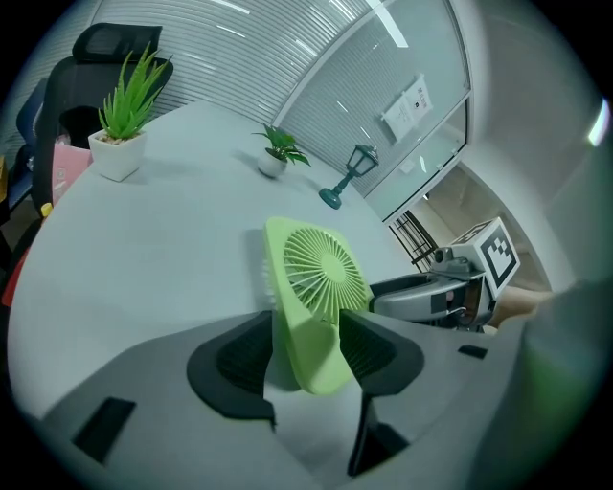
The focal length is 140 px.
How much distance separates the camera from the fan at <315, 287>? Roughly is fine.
roughly 11cm
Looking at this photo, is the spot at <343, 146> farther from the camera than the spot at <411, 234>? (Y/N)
N
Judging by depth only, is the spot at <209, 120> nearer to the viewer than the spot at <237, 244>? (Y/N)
N
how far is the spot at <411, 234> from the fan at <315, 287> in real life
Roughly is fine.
roughly 257cm
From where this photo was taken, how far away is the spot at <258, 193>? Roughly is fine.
roughly 22cm
